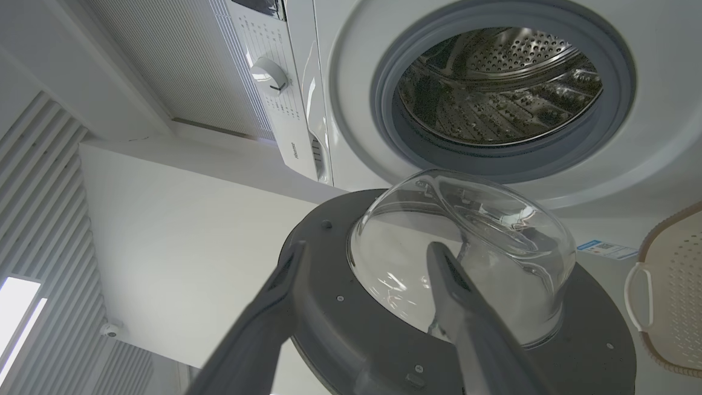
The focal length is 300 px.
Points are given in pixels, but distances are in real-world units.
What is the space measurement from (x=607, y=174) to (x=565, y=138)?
0.088 meters

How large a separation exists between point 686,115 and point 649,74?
0.262 feet

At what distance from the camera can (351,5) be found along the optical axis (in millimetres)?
312

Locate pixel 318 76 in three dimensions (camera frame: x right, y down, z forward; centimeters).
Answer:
(-4.4, -16.6, 41.6)

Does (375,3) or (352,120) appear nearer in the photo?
(375,3)

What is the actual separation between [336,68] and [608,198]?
45.7 cm

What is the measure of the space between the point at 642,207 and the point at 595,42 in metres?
0.322

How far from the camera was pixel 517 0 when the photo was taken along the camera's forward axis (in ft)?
0.894

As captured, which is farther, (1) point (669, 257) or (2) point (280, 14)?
(1) point (669, 257)

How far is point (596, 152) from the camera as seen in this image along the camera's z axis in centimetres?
40.9

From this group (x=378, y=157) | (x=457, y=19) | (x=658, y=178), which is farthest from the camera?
(x=378, y=157)

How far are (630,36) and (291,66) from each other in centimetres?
37.7

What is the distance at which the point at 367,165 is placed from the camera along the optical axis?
0.571 meters

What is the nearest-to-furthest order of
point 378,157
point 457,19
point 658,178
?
point 457,19, point 658,178, point 378,157

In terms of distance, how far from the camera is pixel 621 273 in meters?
0.633

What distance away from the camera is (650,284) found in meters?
0.431

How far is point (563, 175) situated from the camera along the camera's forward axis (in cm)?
46.9

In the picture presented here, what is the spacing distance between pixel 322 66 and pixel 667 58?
369 millimetres

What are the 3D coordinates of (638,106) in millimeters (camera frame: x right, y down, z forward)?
(330, -104, 327)

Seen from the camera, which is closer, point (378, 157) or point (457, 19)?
point (457, 19)

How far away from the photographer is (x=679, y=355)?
369 millimetres

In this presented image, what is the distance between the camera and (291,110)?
510mm

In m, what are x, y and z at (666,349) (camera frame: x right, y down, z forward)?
(0.434, 0.210, 0.379)
